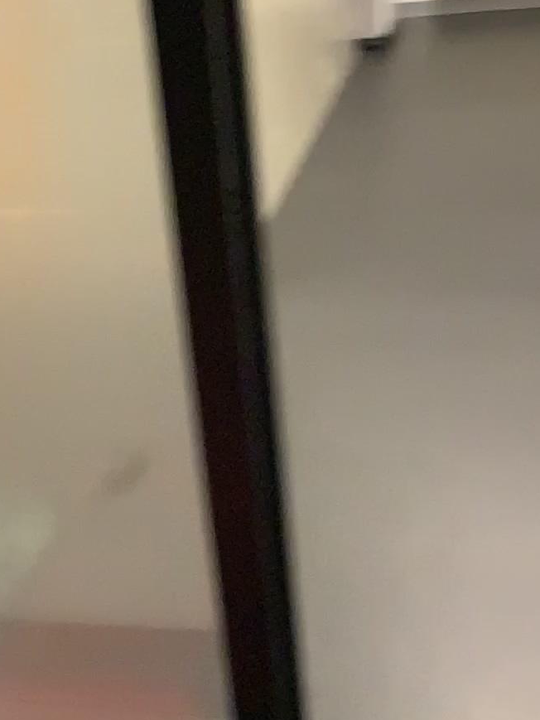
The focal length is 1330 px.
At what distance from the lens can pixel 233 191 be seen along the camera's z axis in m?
1.32

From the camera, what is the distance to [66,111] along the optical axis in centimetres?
136

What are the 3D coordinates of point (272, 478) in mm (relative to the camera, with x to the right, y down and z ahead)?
(2, 131, 1476)

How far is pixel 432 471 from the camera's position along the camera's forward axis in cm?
290

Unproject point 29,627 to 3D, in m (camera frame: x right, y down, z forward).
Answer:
(-0.34, 0.37, 1.82)

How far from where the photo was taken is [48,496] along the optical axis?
164 centimetres

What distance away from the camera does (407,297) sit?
3785 millimetres

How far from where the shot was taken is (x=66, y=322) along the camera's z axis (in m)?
1.47

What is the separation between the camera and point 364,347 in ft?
11.5

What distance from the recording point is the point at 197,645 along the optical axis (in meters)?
1.77

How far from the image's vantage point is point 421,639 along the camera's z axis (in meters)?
2.37
